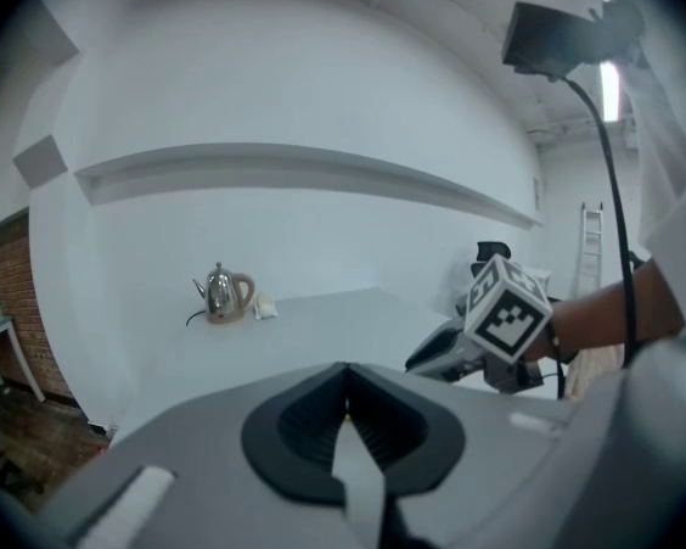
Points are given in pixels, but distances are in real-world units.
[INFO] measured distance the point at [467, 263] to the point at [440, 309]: 0.462 m
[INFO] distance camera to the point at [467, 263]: 1.367 m
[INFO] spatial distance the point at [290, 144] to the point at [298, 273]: 0.551 m
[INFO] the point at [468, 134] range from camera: 1.018 m
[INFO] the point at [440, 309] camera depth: 1.318 m
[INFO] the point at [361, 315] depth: 0.678 m
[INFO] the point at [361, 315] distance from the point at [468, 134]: 1.509 m
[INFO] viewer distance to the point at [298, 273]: 0.852 m
